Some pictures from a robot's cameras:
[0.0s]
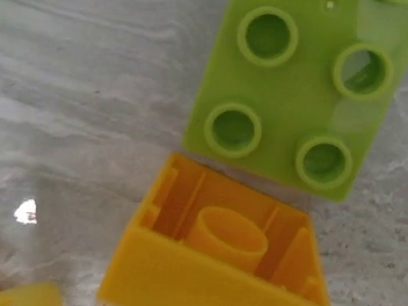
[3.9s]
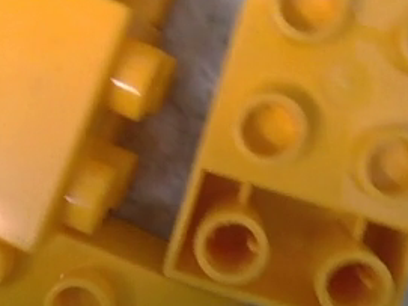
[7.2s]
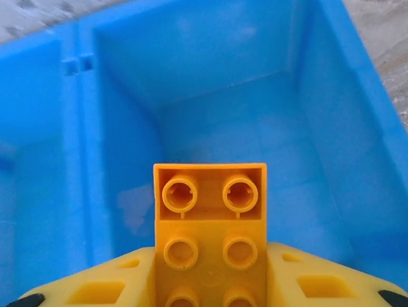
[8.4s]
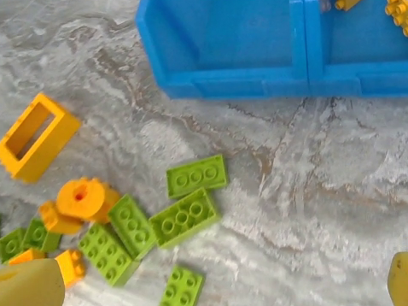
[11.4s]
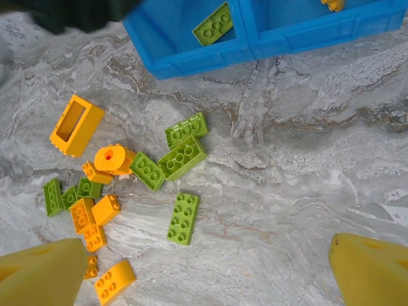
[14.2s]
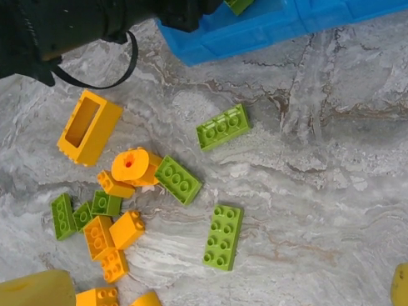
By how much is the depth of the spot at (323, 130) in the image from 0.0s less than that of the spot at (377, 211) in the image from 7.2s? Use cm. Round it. 8 centimetres
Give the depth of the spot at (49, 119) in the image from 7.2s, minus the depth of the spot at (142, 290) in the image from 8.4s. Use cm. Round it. -7 centimetres
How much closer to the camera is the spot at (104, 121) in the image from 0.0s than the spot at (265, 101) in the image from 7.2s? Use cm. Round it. 17 centimetres
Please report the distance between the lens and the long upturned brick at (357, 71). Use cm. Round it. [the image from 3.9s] 8 centimetres
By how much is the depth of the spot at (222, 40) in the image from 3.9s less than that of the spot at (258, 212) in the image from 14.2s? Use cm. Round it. 23 centimetres
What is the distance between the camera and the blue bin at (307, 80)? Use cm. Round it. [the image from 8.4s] 28 centimetres
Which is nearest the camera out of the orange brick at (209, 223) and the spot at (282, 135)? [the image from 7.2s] The orange brick at (209, 223)
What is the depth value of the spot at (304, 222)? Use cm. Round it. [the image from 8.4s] 30 centimetres
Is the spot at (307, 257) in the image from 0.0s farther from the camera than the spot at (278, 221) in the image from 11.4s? No
